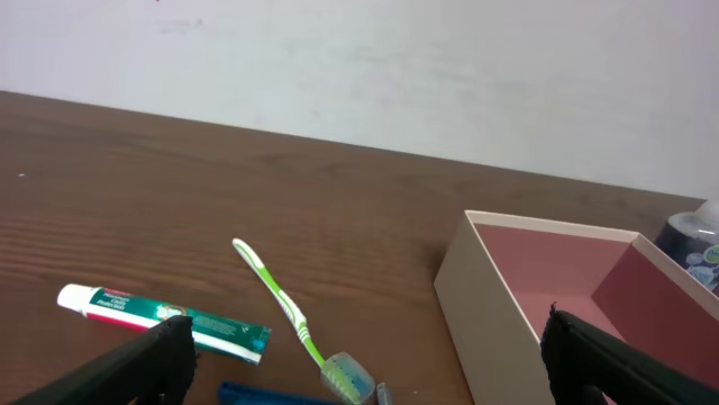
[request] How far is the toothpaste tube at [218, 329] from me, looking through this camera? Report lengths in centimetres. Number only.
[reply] 26.1
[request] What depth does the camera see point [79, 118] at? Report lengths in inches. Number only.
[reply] 19.7
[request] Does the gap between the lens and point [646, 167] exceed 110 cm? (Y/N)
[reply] N
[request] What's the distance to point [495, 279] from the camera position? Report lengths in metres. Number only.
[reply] 0.257
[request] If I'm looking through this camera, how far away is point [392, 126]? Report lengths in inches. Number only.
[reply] 24.1
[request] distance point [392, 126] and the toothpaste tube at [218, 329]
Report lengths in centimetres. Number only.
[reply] 44.2
